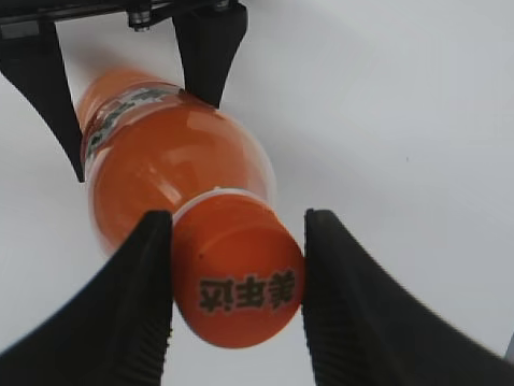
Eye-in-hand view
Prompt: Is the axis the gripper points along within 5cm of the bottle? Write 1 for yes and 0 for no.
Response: 1

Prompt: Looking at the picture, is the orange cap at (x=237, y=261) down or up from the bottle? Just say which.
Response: down

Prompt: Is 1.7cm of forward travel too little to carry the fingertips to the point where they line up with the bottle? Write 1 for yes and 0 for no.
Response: 1

